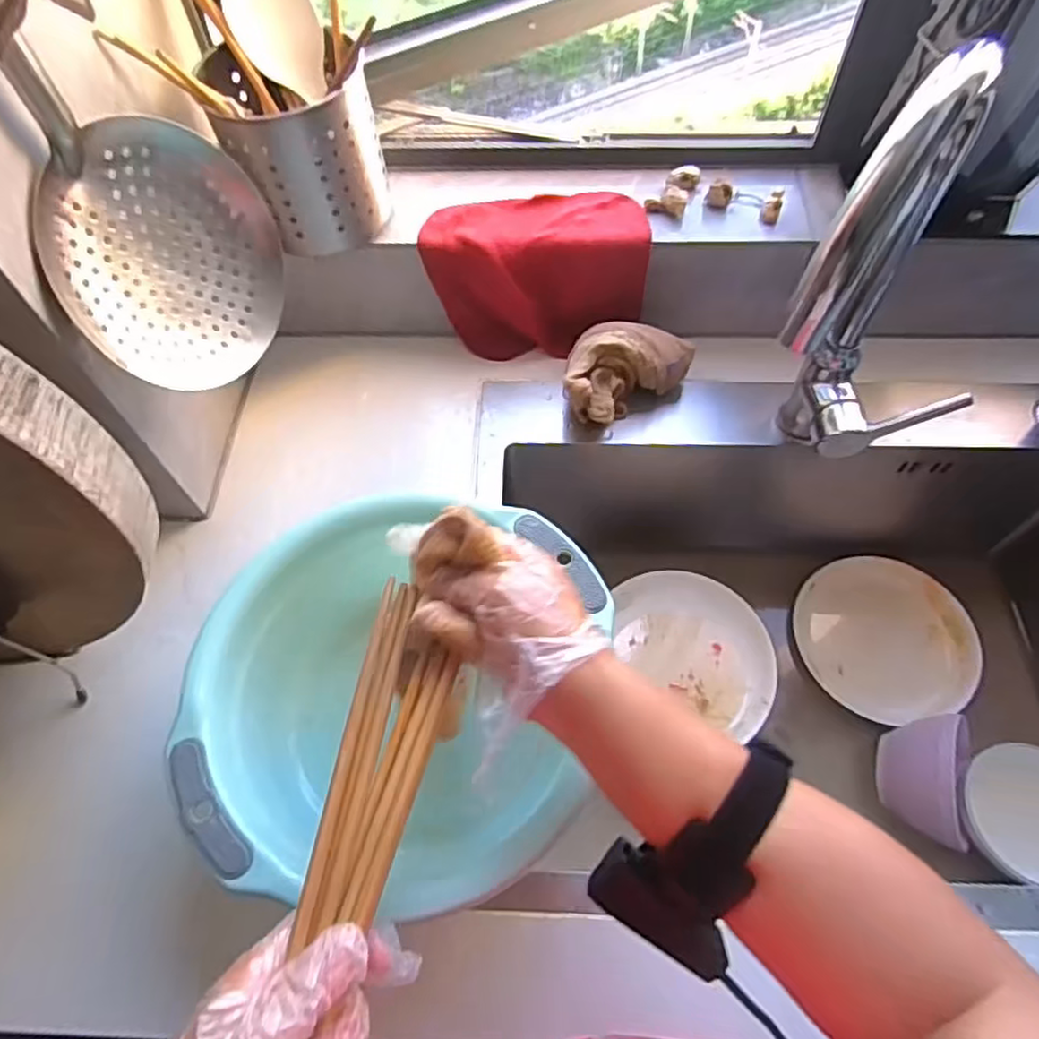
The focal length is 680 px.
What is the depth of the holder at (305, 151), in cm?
56.9
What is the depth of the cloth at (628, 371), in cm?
61.5
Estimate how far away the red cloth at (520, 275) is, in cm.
64.7
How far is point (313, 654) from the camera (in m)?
0.410
